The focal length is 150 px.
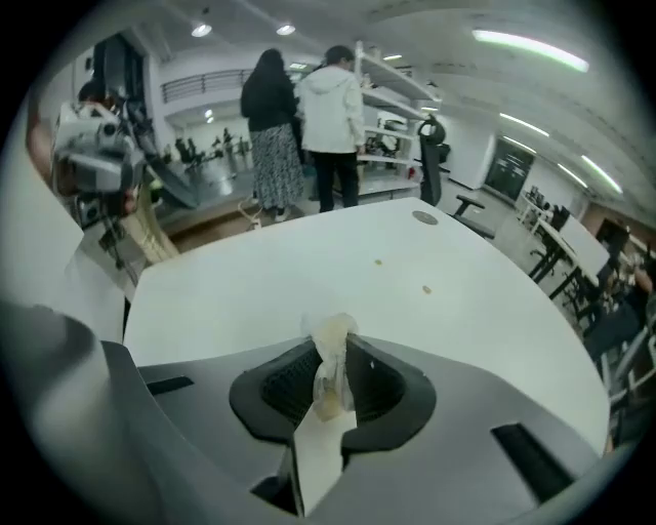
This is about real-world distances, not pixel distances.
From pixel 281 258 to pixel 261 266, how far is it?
0.03 metres

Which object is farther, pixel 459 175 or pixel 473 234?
pixel 459 175

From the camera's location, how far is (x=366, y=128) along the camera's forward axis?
1.48m

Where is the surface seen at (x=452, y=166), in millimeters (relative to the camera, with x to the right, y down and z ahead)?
(4499, -3612, 4541)

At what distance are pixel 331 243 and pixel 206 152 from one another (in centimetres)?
548.8

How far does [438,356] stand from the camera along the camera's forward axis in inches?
4.38

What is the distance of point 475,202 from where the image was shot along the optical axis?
920mm

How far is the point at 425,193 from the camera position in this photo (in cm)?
79.9

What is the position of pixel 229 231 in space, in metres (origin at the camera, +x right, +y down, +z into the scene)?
(-1.048, -0.296, 1.355)

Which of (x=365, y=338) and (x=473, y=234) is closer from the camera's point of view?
(x=365, y=338)

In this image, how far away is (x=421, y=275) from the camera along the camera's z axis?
7.10 inches

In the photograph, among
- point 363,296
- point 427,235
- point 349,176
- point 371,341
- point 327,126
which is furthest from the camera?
point 349,176

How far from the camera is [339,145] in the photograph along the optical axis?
1.12 m

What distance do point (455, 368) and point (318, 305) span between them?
5.56 inches

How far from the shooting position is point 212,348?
104 millimetres

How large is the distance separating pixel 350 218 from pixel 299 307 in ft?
0.60

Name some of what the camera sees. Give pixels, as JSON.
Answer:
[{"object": "crumpled pale tissue", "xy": [331, 360]}]

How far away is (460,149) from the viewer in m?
3.95
